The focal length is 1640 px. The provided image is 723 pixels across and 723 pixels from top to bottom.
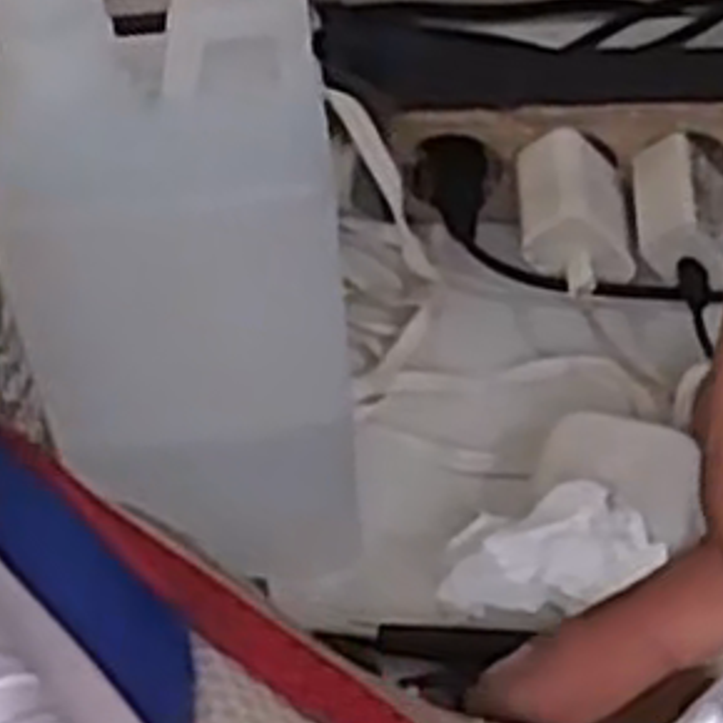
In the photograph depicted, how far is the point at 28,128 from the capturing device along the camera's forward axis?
1.319ft

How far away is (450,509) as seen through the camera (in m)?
0.562

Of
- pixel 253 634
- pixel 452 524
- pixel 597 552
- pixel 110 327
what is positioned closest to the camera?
pixel 253 634

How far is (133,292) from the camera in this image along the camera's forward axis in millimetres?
434

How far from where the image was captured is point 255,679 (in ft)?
0.523

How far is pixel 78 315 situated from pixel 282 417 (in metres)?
0.070

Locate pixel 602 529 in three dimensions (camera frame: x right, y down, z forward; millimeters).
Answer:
(74, 52, 502)

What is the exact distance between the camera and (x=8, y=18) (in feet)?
1.337

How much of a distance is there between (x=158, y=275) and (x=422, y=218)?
0.758ft

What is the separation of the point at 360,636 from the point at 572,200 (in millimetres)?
177

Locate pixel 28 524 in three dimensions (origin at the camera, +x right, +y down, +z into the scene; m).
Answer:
(-0.032, 0.016, 0.160)

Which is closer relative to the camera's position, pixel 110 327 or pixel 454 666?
pixel 110 327

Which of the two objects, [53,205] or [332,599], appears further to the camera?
[332,599]

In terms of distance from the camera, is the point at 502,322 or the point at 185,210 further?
the point at 502,322

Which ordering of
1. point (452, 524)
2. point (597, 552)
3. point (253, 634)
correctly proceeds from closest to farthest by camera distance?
point (253, 634)
point (597, 552)
point (452, 524)

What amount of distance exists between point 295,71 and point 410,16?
30.1 cm

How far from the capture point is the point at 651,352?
0.614 metres

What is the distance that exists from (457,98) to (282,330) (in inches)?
7.70

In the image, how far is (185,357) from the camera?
0.454 m

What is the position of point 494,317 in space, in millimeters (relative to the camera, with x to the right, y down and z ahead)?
(50, -16, 619)

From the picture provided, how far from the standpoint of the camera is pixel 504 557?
49.9 centimetres

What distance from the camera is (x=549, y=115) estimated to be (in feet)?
2.024

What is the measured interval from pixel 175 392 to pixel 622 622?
0.890ft
